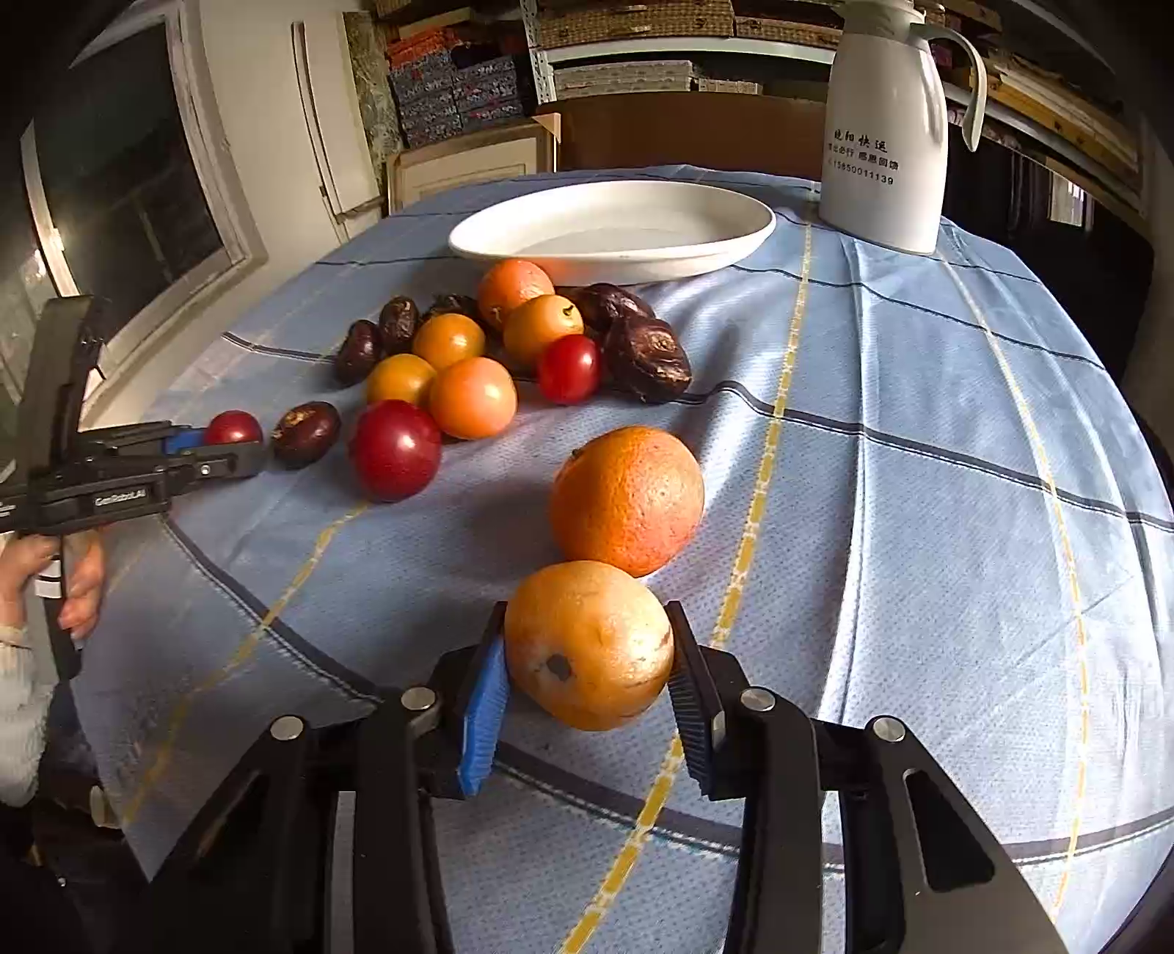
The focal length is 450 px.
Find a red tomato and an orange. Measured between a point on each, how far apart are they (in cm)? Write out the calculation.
Red tomato: pixel (569, 365), depth: about 18.6 cm
Orange: pixel (629, 494), depth: about 11.9 cm
Gap in the image plane: about 5.9 cm
Depth gap = 18.6 - 11.9 = 6.7 cm
Distance = sqrt(gap in the image plane^2 + depth gap^2) = sqrt(5.9^2 + 6.7^2) = 8.9 cm
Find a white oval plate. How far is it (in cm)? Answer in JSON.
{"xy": [621, 233], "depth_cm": 33.5}
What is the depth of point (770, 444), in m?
0.17
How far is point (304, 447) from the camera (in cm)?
19.0
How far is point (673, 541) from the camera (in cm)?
12.5
